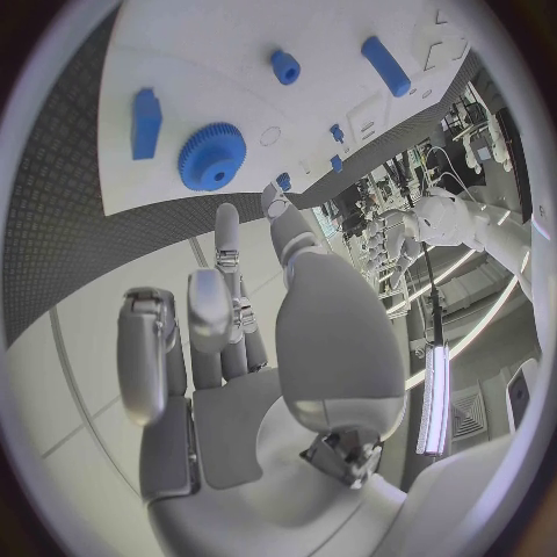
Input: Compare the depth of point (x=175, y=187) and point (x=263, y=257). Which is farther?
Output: point (x=263, y=257)
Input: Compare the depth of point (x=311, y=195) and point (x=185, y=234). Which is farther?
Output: point (x=311, y=195)
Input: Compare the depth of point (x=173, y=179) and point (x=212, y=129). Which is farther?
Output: point (x=173, y=179)
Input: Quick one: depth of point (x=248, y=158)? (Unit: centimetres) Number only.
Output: 15.8
